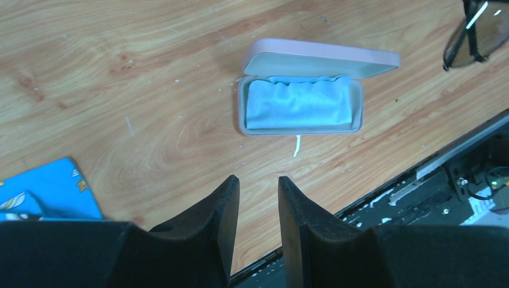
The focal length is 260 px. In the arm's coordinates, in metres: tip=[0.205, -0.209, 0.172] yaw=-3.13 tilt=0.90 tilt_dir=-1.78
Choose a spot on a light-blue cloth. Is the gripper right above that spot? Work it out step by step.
Light-blue cloth: at (292, 102)
Spot straight below the gripper: (223, 161)
Offset right in the image ≈ 0.081 m
Offset up in the image ≈ 0.072 m
Image right, in the arm's axes = (cos(yaw), sin(yaw)) = (cos(-3.13), sin(-3.13)) = (-1.000, -0.012)
Image up, in the arm's axes = (-sin(yaw), cos(yaw)) = (0.012, -1.000)
Move = offset right × image right + offset up × image up = 0.081 × (-1.000, -0.012) + 0.072 × (0.012, -1.000) = (-0.080, -0.073) m
Target = tip + move = (0.205, -0.209) + (-0.080, -0.073) = (0.125, -0.282) m
Distance to move = √((-0.080)² + (-0.073)²) = 0.108 m
Lined up (within 0.02 m)? 0.108 ≥ 0.02, so no
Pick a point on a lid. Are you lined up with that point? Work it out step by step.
Lid: at (278, 57)
Spot straight below the gripper: (223, 161)
Offset right in the image ≈ 0.040 m
Offset up in the image ≈ 0.101 m
Image right, in the arm's axes = (cos(yaw), sin(yaw)) = (cos(-3.13), sin(-3.13)) = (-1.000, -0.012)
Image up, in the arm's axes = (-sin(yaw), cos(yaw)) = (0.012, -1.000)
Move = offset right × image right + offset up × image up = 0.040 × (-1.000, -0.012) + 0.101 × (0.012, -1.000) = (-0.039, -0.101) m
Target = tip + move = (0.205, -0.209) + (-0.039, -0.101) = (0.166, -0.310) m
Distance to move = √((-0.039)² + (-0.101)²) = 0.108 m
Lined up (within 0.02 m)? 0.108 ≥ 0.02, so no
